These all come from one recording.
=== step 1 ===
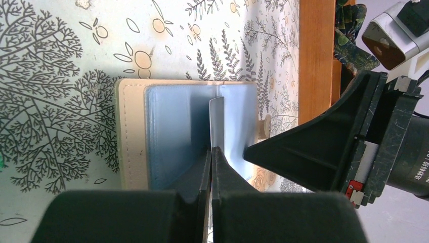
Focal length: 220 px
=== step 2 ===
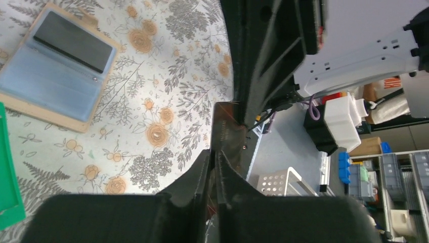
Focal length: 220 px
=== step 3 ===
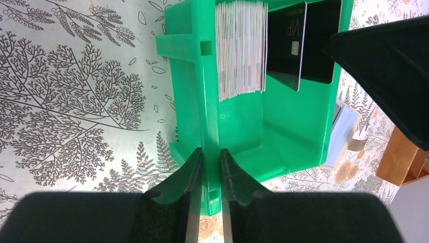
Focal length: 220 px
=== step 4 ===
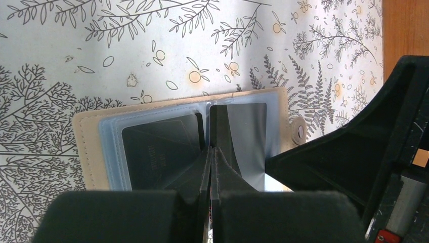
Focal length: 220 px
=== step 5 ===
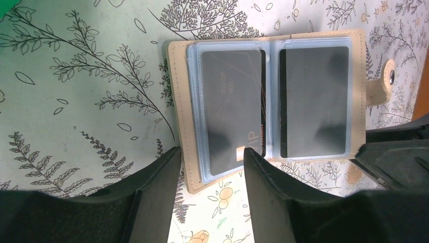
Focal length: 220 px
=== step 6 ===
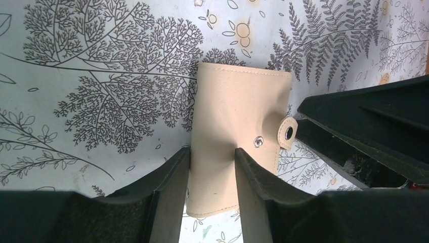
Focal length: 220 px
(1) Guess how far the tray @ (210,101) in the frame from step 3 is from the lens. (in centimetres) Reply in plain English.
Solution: The depth of the tray @ (210,101) in the frame from step 3 is 11.6cm.
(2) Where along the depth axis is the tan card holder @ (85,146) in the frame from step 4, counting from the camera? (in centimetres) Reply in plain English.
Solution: The distance from the camera to the tan card holder @ (85,146) in the frame from step 4 is 11.5cm.
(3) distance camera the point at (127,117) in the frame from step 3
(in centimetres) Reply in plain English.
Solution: The depth of the point at (127,117) in the frame from step 3 is 17.4cm.
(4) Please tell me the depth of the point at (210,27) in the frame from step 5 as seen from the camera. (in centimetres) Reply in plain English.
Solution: The point at (210,27) in the frame from step 5 lies at roughly 14.4cm from the camera.
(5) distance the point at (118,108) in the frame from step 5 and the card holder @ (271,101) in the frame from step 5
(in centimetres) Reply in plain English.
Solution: The real-world distance between the point at (118,108) in the frame from step 5 and the card holder @ (271,101) in the frame from step 5 is approximately 10.6cm.
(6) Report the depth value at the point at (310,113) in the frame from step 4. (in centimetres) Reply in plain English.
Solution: The depth of the point at (310,113) in the frame from step 4 is 21.7cm.
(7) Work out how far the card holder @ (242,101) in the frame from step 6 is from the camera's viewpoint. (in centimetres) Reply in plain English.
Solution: Along the camera's viewing axis, the card holder @ (242,101) in the frame from step 6 is 14.2cm out.
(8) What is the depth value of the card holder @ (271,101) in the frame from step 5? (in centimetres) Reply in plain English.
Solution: From the lens, the card holder @ (271,101) in the frame from step 5 is about 16.5cm away.
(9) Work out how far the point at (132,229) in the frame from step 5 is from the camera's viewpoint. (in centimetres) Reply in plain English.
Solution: Seen from the camera, the point at (132,229) in the frame from step 5 lies at a depth of 6.2cm.
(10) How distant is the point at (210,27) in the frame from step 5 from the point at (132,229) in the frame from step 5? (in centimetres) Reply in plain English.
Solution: The point at (132,229) in the frame from step 5 and the point at (210,27) in the frame from step 5 are 12.7cm apart.
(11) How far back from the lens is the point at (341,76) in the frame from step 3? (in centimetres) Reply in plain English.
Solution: The range from the camera to the point at (341,76) in the frame from step 3 is 30.3cm.
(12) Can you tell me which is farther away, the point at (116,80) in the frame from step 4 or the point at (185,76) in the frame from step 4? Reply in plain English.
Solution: Depth comparison of the point at (116,80) in the frame from step 4 and the point at (185,76) in the frame from step 4: the farther is the point at (185,76) in the frame from step 4.
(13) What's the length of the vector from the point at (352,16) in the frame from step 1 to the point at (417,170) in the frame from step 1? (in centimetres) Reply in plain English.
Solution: The distance from the point at (352,16) in the frame from step 1 to the point at (417,170) in the frame from step 1 is 26.5cm.
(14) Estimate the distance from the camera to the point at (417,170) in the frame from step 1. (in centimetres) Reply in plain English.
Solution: The z-distance from the camera to the point at (417,170) in the frame from step 1 is 14.4cm.
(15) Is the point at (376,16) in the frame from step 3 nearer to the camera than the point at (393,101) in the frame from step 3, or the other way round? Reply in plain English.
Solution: Of the point at (376,16) in the frame from step 3 and the point at (393,101) in the frame from step 3, the one nearer the lens is the point at (393,101) in the frame from step 3.
